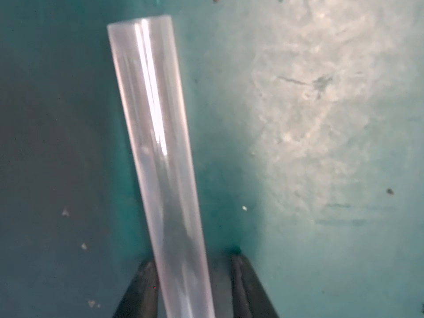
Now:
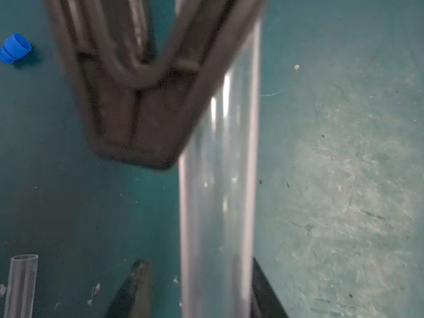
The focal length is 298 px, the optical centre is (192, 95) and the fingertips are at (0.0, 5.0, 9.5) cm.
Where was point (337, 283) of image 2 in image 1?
[367, 175]
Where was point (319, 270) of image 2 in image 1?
[335, 158]
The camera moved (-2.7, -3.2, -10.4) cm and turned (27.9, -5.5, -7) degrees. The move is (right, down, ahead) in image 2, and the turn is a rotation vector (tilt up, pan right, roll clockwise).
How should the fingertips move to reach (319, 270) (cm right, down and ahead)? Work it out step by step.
Match in image 1: (335, 158)
Lens distortion: small, but non-square pixels can throw off triangulation
Depth by eye ≈ 16.5 cm
Right of the camera ≈ 7.0 cm
Down from the camera ≈ 9.0 cm
Offset = (right, down, depth) − fingertips = (7.0, 9.0, 16.5) − (0.0, 5.0, 9.5) = (7.0, 4.0, 7.0) cm
Would closing now pinch that exact spot? no
